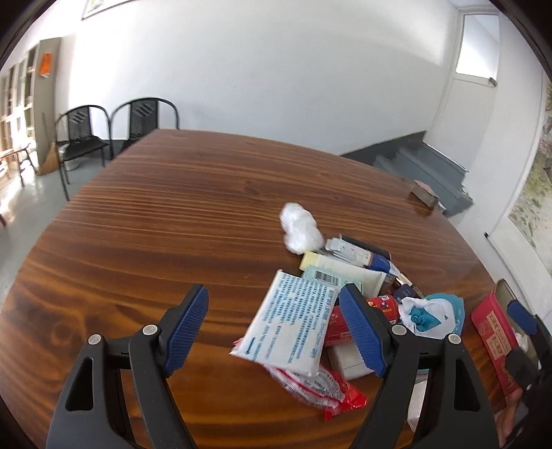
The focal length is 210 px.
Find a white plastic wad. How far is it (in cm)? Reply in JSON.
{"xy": [298, 225], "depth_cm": 25.2}
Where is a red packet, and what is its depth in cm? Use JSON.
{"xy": [345, 397], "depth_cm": 11.6}
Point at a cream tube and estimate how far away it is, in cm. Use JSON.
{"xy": [340, 273], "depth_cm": 21.5}
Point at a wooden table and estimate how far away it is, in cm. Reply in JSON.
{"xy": [173, 214], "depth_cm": 26.4}
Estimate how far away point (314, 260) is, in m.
0.223
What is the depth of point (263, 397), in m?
0.125
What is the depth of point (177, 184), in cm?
32.3
